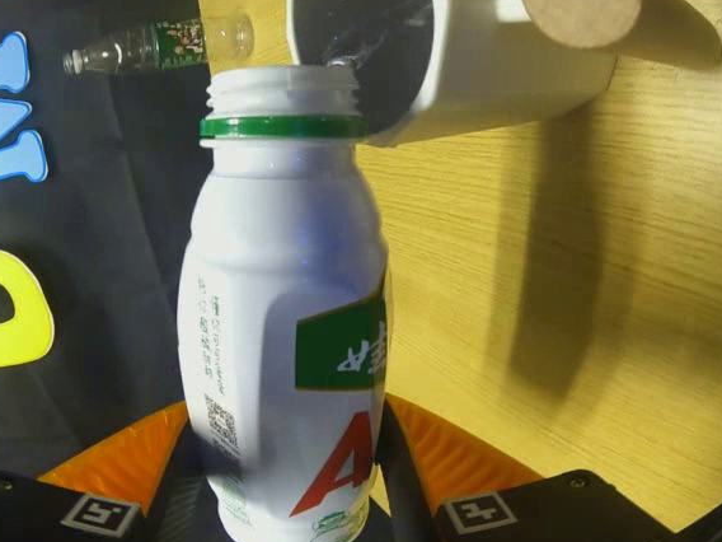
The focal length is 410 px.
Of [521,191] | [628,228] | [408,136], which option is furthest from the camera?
[521,191]

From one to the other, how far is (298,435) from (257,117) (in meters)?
0.086

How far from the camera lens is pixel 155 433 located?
107mm

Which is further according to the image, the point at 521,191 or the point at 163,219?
the point at 163,219

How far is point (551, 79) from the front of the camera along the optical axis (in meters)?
0.103

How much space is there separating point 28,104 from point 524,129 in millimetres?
824

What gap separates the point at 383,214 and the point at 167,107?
61.6 cm

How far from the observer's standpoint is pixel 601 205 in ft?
0.500

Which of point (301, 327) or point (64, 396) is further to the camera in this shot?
point (64, 396)

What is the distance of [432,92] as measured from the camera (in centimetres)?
8.4

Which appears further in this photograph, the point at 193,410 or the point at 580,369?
the point at 580,369

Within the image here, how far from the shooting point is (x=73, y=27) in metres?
0.504

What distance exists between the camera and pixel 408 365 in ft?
1.076

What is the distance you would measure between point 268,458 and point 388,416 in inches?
1.95

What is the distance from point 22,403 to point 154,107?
0.806m

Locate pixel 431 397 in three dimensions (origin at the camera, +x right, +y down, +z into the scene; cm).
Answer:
(6.0, 11.8, 31.6)

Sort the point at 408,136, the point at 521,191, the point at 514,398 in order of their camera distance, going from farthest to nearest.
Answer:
the point at 514,398, the point at 521,191, the point at 408,136

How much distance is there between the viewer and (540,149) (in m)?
0.167

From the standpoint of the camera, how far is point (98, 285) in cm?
68.6

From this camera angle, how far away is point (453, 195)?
23.0 centimetres

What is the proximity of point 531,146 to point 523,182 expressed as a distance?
21 mm

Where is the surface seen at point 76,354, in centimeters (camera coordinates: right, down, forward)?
(-57.6, 22.1, 68.8)

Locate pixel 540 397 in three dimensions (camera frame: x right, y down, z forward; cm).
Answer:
(10.9, 8.8, 21.6)
